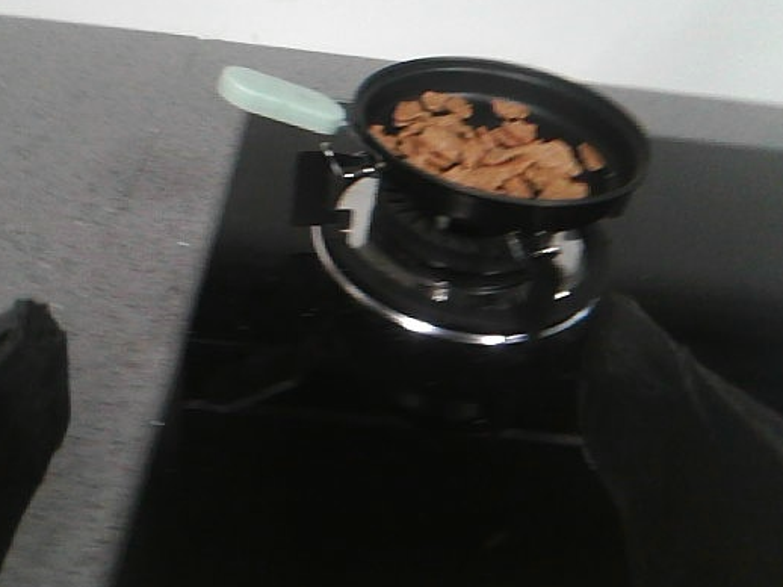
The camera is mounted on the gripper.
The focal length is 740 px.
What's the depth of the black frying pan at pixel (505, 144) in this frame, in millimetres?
421 millimetres
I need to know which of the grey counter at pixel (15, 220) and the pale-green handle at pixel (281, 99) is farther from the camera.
The grey counter
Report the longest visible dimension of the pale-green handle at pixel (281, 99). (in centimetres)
6.4 centimetres
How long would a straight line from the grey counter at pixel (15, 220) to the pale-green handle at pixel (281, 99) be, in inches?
7.5 inches
